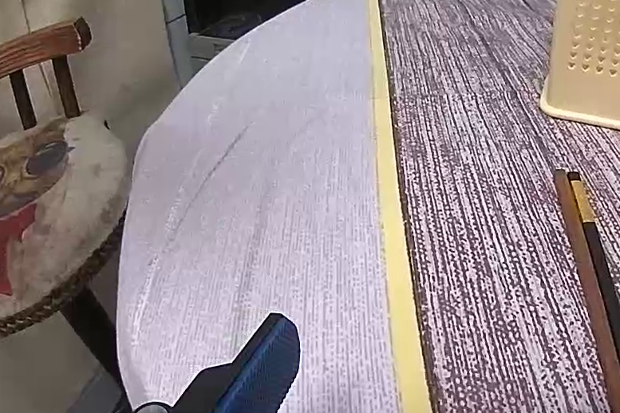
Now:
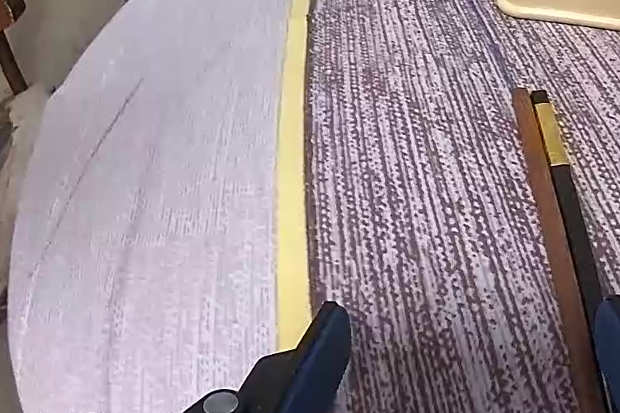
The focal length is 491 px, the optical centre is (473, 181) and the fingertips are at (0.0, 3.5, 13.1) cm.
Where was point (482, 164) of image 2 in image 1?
[533, 219]
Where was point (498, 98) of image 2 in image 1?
[543, 176]
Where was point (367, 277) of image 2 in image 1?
[455, 285]
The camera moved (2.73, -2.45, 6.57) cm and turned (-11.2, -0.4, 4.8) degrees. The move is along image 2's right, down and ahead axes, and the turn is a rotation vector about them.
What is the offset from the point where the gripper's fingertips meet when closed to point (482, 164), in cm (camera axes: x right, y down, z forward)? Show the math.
Same point in image 1: (533, 219)
Lens distortion: small
Corrected for the turn = (533, 219) rotated by (11.2, 0.4, -4.8) degrees = (536, 117)
Shift in x = 536 - 482 = 54 px
Pixels from centre = 536 - 473 = 63 px
Depth = (focal length × move right - pixels from centre × move ahead) / shift = (491 × 2.73 - 63 × 6.57) / 54 = (1340.43 - 413.91) / 54 = 926.52 / 54 = 17.2 cm
Right of the camera = (x - centre x) × depth / focal length = (482 - 473) × 17.2 / 491 = 0.3 cm
Down from the camera = (y - centre y) × depth / focal length = (164 - 181) × 17.2 / 491 = -0.6 cm
From the fingertips = (right, down, depth) - fingertips = (0.3, -0.6, 17.2) - (0.0, 3.5, 13.1) = (0.3, -4.1, 4.1) cm
Would closing now pinch that exact spot? no
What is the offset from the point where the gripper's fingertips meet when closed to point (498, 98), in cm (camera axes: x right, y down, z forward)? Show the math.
Same point in image 1: (543, 176)
Lens distortion: small
Corrected for the turn = (543, 176) rotated by (11.2, 0.4, -4.8) degrees = (543, 72)
Shift in x = 543 - 498 = 45 px
Pixels from centre = 543 - 473 = 70 px
Depth = (focal length × move right - pixels from centre × move ahead) / shift = (491 × 2.73 - 70 × 6.57) / 45 = (1340.43 - 459.9) / 45 = 880.53 / 45 = 19.6 cm
Right of the camera = (x - centre x) × depth / focal length = (498 - 473) × 19.6 / 491 = 1.0 cm
Down from the camera = (y - centre y) × depth / focal length = (98 - 181) × 19.6 / 491 = -3.3 cm
From the fingertips = (right, down, depth) - fingertips = (1.0, -3.3, 19.6) - (0.0, 3.5, 13.1) = (1.0, -6.8, 6.5) cm
Would closing now pinch that exact spot? no
